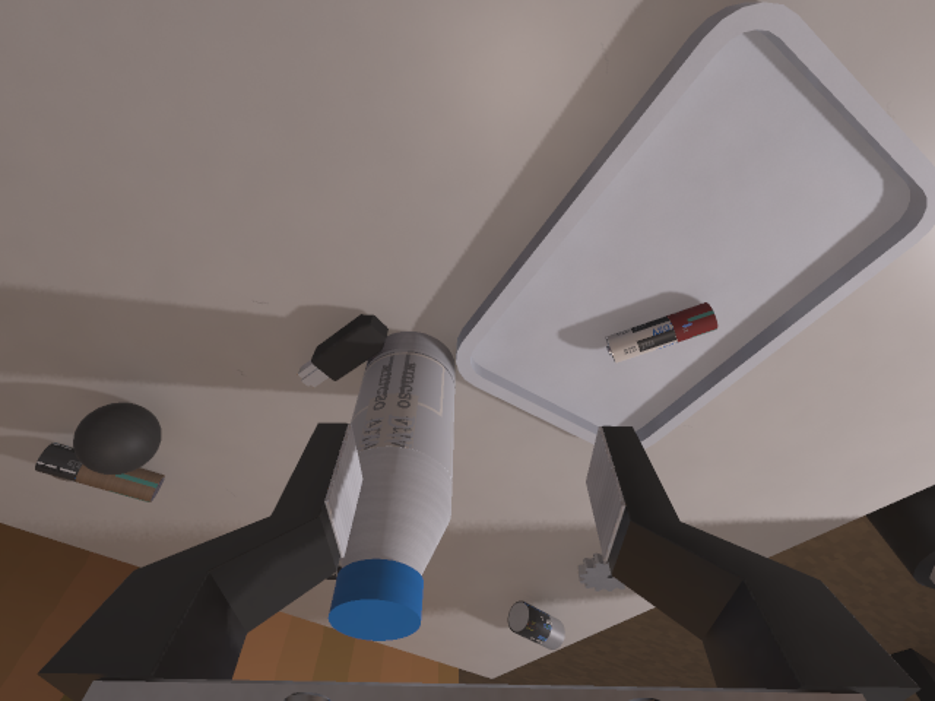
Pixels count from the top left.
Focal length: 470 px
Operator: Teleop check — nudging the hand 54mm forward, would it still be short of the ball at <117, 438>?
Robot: Yes
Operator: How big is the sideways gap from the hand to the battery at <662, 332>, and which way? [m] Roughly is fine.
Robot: About 0.09m to the right.
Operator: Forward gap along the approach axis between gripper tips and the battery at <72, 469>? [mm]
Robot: Around 116mm forward.
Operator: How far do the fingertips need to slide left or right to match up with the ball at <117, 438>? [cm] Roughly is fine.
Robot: Close to 19cm to the left.
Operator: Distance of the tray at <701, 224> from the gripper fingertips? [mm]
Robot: 166mm, roughly.
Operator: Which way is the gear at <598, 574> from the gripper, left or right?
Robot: That's right.
